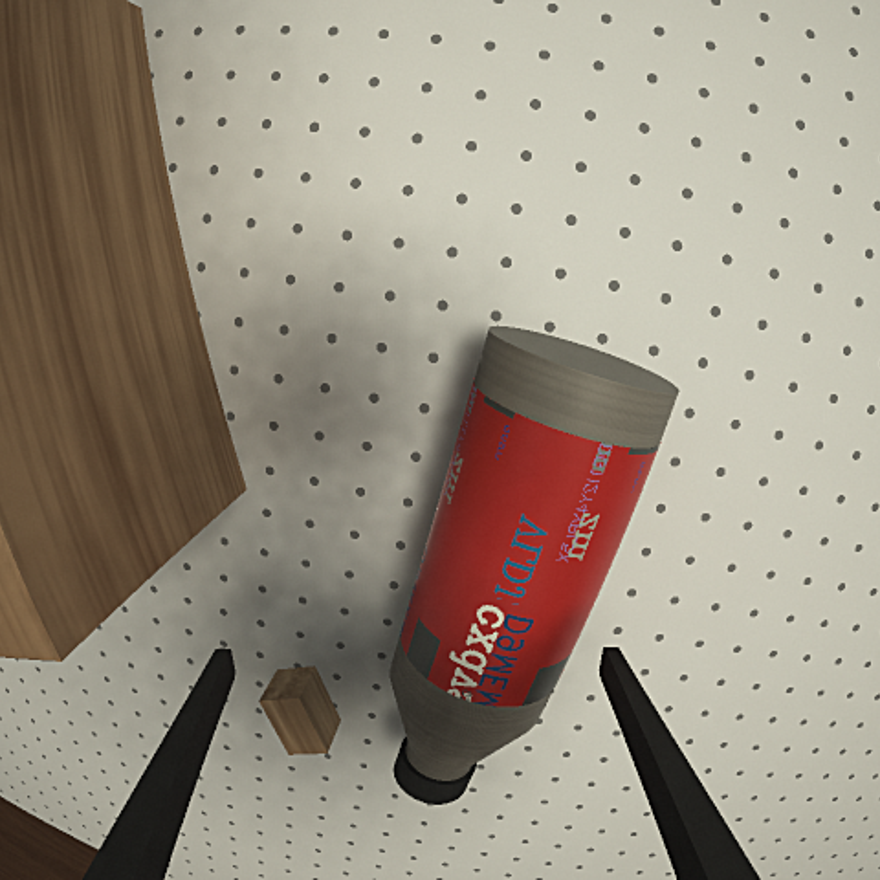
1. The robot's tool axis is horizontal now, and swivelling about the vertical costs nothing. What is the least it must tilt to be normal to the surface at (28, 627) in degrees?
89 deg.
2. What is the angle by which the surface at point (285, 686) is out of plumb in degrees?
0 deg.
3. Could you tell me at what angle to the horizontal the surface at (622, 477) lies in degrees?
36 deg.
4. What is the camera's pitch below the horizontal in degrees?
71 deg.
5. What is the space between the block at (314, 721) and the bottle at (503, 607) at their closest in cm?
3 cm.
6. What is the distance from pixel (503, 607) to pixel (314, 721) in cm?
12 cm.
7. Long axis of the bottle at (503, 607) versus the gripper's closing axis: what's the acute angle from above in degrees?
76 deg.
